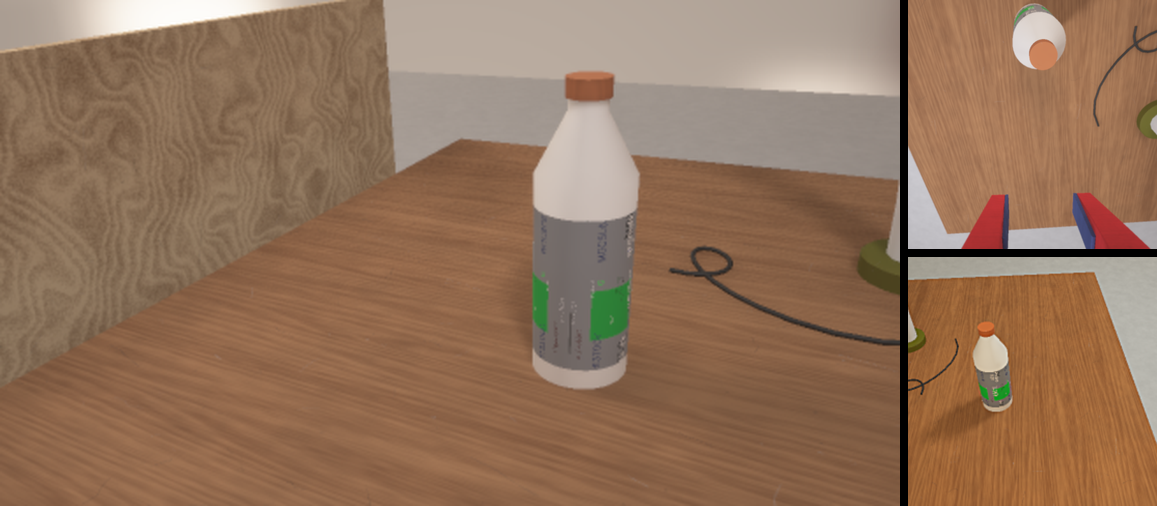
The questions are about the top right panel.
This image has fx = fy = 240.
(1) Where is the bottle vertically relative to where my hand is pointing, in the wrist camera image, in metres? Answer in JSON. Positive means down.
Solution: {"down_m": -0.095}
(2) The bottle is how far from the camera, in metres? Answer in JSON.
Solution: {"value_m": 0.277}
